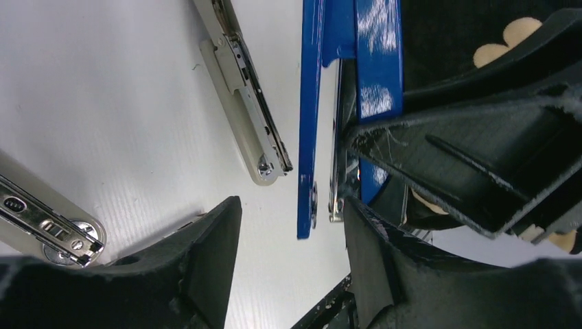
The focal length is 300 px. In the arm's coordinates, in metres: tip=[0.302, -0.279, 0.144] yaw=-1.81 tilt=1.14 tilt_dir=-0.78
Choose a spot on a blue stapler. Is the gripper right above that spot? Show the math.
Blue stapler: at (352, 32)
Where the gripper would land: (168, 190)
Offset right in the image ≈ -0.006 m, after correcting for the viewing angle (in raw pixels, the point is right of the landing spot)
Offset up in the image ≈ 0.073 m
Image right, in the arm's axes = (cos(yaw), sin(yaw)) = (cos(-1.81), sin(-1.81)) = (-0.237, -0.972)
Image up, in the arm's axes = (-sin(yaw), cos(yaw)) = (0.972, -0.237)
Move = offset right × image right + offset up × image up = -0.006 × (-0.237, -0.972) + 0.073 × (0.972, -0.237) = (0.072, -0.011) m
Goal = tip + move = (0.302, -0.279) + (0.072, -0.011) = (0.374, -0.290) m
Length of the move = √(0.072² + (-0.011)²) = 0.073 m
Lined up (within 0.02 m)? 0.073 ≥ 0.02, so no
